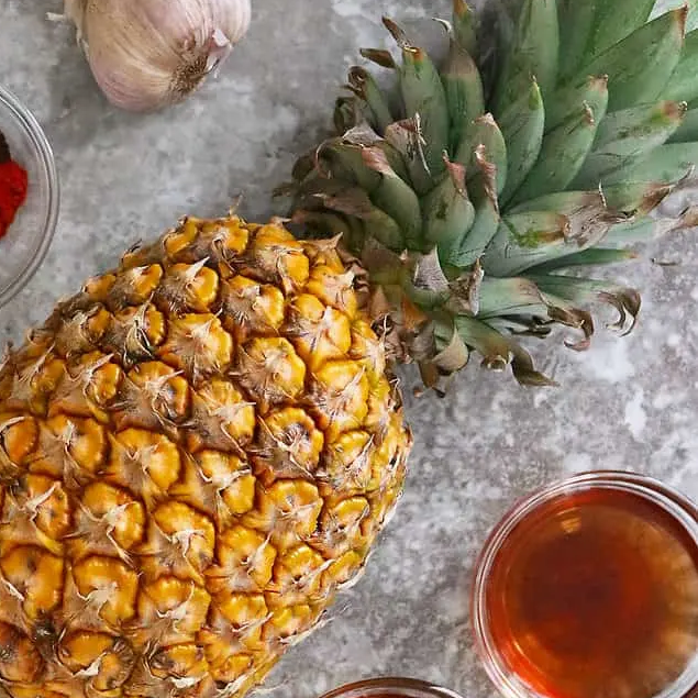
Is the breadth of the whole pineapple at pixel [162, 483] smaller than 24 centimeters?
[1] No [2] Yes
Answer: 2
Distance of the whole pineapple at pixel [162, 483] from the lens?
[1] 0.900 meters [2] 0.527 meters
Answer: 2
